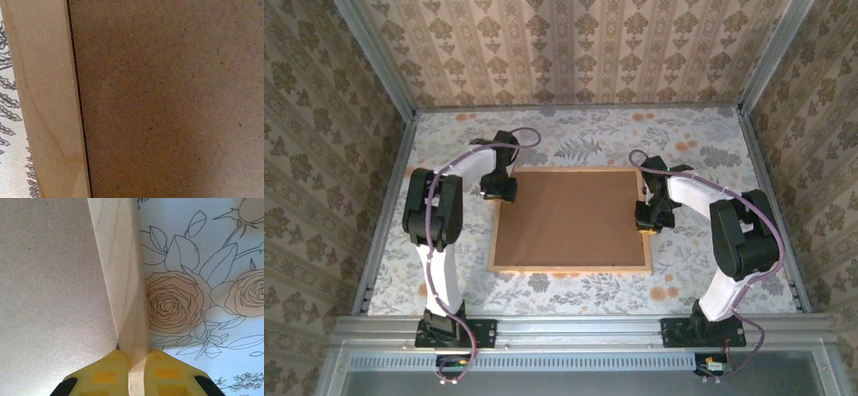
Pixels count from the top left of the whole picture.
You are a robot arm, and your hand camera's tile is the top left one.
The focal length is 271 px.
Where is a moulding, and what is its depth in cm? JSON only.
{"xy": [48, 102], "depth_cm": 7.5}
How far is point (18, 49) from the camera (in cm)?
7.1
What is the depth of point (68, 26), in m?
0.069
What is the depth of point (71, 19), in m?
0.074
